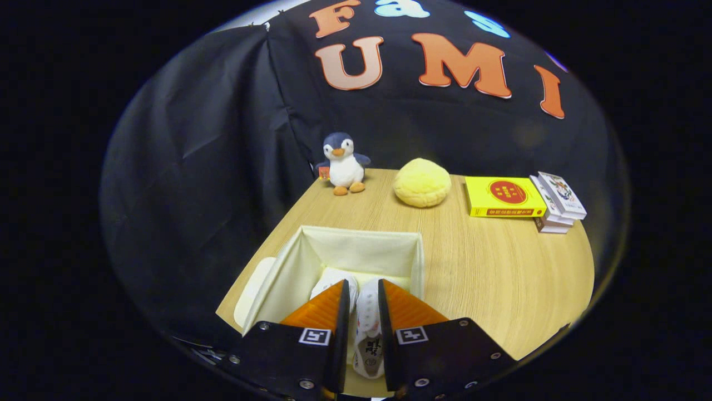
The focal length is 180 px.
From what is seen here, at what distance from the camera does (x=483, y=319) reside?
0.230m

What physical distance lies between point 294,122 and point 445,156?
2.468ft

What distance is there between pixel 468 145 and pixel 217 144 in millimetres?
1034

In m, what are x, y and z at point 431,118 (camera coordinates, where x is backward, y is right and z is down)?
(-0.570, 0.256, -0.382)

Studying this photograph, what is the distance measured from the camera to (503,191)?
17.11 inches

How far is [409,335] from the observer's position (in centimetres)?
6.5

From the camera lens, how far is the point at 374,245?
26.0 cm

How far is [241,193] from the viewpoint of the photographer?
755mm

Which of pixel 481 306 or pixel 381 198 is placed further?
pixel 381 198

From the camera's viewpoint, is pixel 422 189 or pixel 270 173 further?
pixel 270 173

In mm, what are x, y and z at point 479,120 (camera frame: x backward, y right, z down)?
(-485, 420, -363)

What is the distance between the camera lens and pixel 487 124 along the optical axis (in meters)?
0.480

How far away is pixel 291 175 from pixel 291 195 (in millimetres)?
150

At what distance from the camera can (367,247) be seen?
267 mm

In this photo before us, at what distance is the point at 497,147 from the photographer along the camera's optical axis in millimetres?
517

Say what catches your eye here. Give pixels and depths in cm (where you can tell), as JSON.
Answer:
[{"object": "white shoe", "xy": [368, 334]}, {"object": "yellow book", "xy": [503, 196], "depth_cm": 41.8}, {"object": "wooden worktop", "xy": [500, 267], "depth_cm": 30.7}, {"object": "penguin plush", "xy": [343, 164], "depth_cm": 57.8}, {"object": "open storage box", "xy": [420, 262], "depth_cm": 20.5}, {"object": "round yellow cushion", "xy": [421, 189], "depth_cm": 47.0}]

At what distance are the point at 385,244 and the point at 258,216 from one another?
0.863m

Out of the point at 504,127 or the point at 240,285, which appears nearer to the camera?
the point at 240,285
